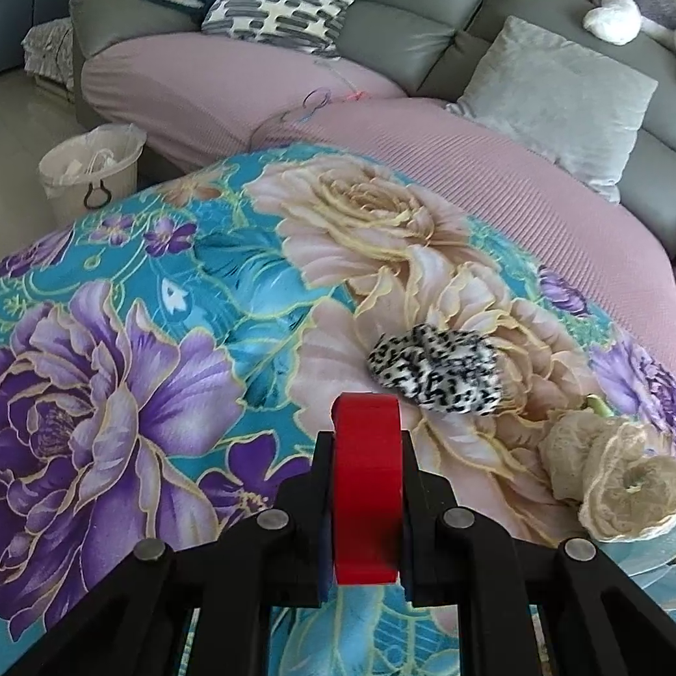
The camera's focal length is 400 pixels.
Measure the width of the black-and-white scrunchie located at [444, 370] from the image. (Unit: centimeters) 4.7cm
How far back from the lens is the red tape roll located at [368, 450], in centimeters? 8.6cm
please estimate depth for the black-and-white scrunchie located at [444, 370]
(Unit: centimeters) 22.9cm
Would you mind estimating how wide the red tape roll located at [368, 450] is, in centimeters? 1.5cm
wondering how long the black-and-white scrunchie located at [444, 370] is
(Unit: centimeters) 8.5cm
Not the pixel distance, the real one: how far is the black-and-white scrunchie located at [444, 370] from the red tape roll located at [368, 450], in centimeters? 15.1cm
